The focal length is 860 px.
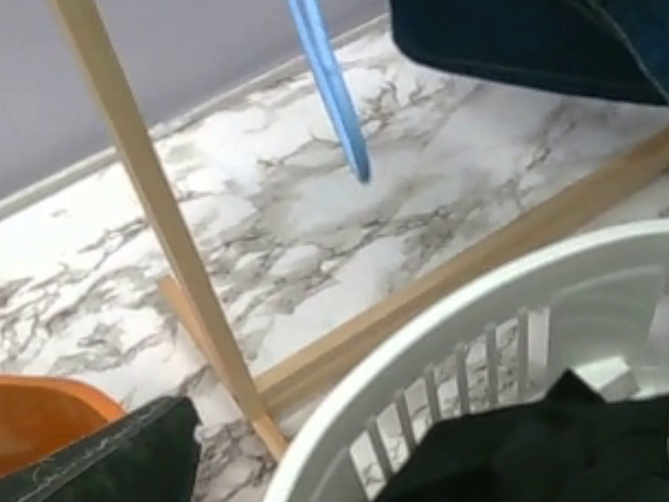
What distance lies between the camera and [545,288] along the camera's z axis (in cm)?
47.8

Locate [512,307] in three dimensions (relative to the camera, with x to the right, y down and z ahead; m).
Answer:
(0.101, 0.032, 0.477)

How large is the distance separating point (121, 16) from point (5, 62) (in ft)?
0.315

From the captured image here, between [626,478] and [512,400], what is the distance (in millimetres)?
225

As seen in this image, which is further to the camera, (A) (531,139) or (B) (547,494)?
(A) (531,139)

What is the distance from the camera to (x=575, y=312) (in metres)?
0.502

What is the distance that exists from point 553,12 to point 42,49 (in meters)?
0.404

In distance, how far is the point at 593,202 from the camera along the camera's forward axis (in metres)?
0.670

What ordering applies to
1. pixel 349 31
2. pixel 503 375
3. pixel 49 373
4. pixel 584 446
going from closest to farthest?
pixel 584 446 < pixel 503 375 < pixel 49 373 < pixel 349 31

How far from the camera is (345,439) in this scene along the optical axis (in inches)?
17.21

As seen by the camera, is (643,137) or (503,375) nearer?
(503,375)

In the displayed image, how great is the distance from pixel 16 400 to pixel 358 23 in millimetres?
545

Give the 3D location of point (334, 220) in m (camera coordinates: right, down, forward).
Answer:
(0.002, -0.025, 0.714)

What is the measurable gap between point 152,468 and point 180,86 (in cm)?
70.9

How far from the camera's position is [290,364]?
0.581 metres

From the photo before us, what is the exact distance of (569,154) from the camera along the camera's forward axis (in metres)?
0.731

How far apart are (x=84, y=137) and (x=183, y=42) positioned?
0.388ft

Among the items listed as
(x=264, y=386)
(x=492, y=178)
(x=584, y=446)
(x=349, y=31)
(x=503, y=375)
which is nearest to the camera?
(x=584, y=446)

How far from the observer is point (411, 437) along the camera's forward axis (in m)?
0.484

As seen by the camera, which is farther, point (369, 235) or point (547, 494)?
point (369, 235)

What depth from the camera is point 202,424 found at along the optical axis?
61.0cm

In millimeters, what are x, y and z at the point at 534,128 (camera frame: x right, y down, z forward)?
(178, -109, 755)

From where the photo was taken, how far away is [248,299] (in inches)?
26.52
